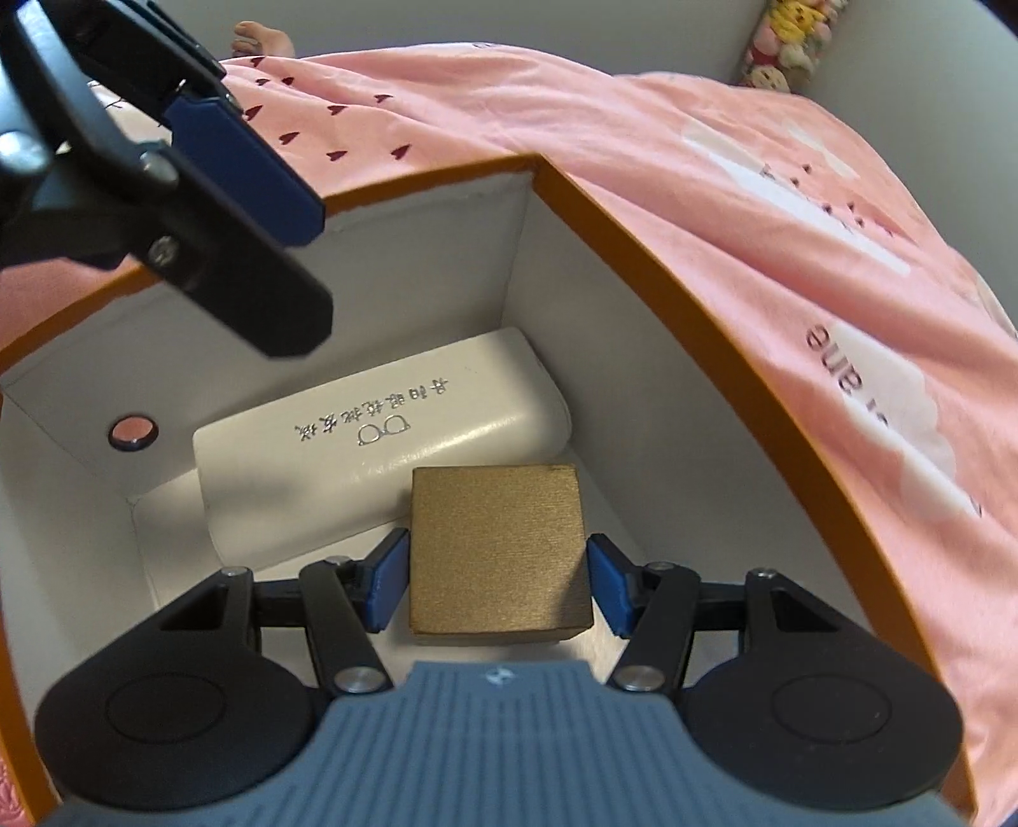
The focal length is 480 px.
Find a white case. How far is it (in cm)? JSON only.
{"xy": [302, 472], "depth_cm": 17.9}
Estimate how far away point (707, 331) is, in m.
0.122
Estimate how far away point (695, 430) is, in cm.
14.3
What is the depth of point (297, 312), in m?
0.085
